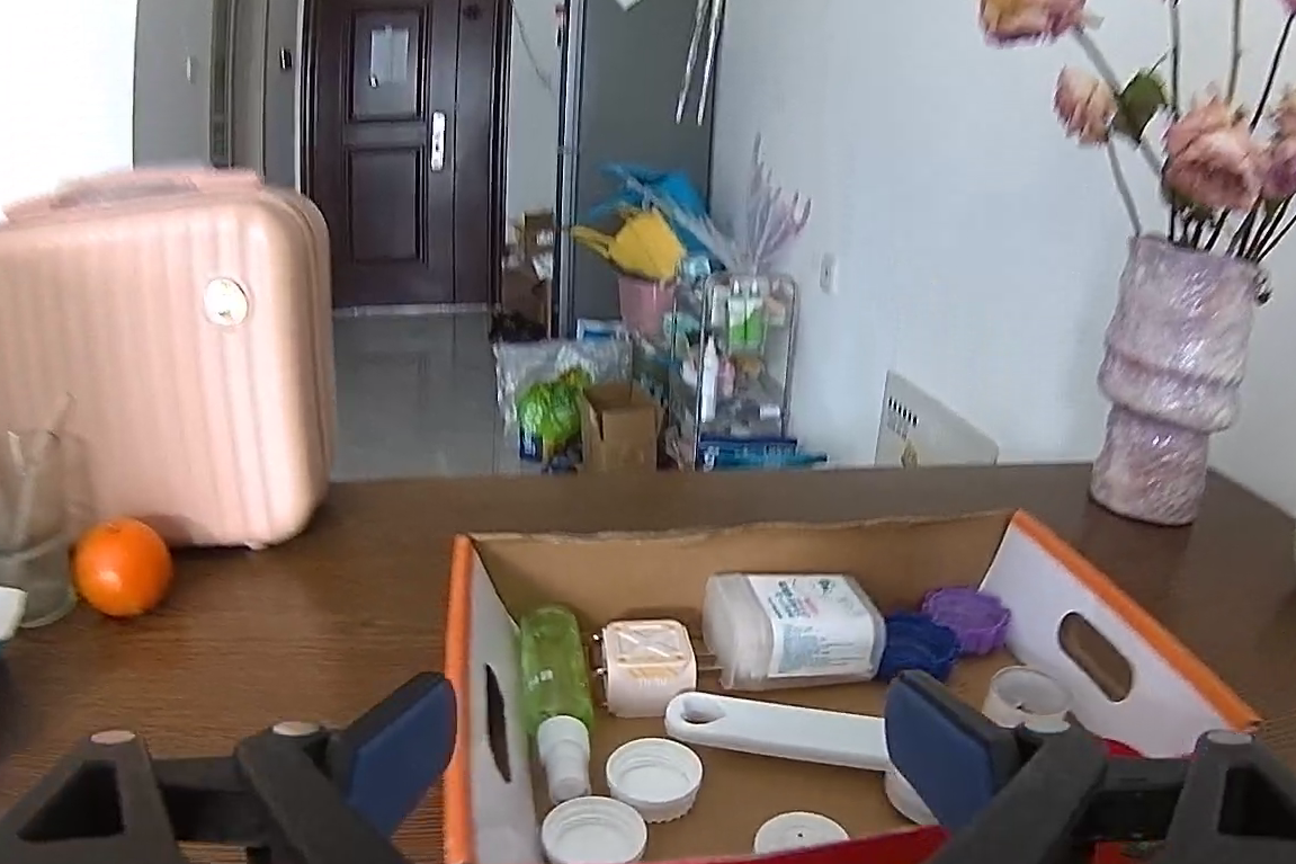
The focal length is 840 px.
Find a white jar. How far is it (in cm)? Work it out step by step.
Pixel: (792, 614)
Opposite edges: (704, 631), (884, 631)
Apparent size = 884 - 704 = 180 px
Physical size: about 9.2 cm
Distance from the camera = focal length * physical size / apparent size = 840 * 9.2 / 180 = 42.9 cm
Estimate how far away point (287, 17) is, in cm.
362.3
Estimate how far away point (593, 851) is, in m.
0.30
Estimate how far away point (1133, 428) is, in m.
0.64
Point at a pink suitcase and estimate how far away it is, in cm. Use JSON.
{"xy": [127, 367], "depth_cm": 43.8}
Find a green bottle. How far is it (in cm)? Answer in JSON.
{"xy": [554, 655], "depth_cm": 39.6}
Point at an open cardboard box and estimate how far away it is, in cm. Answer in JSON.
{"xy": [1118, 598], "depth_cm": 38.5}
